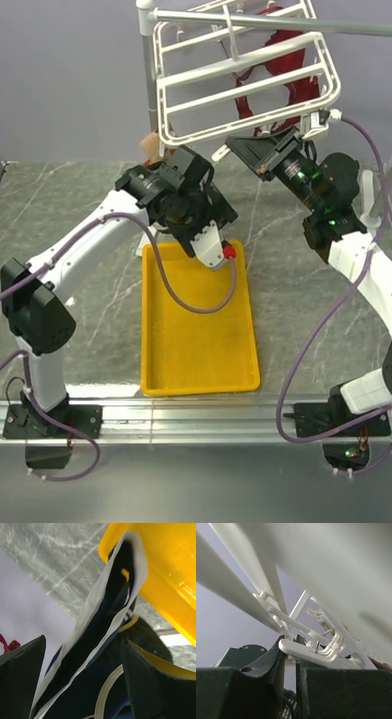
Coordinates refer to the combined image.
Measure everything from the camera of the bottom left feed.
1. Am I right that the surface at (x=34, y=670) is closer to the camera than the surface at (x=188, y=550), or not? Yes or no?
Yes.
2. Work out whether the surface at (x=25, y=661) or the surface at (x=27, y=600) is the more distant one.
The surface at (x=27, y=600).
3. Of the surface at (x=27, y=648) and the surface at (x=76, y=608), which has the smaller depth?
The surface at (x=27, y=648).
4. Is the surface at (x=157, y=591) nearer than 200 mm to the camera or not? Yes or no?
No.
